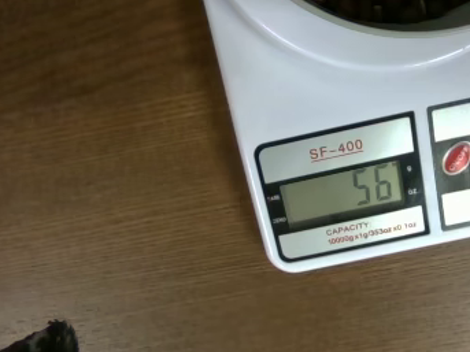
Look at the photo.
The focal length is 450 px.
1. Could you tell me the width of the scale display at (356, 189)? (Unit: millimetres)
18 millimeters.
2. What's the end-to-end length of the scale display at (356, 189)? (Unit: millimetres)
52 millimeters.
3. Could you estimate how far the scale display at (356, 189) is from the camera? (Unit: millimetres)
194 millimeters.
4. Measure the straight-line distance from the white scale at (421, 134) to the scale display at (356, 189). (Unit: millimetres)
35 millimeters.
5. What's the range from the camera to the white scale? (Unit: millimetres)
186 millimeters.
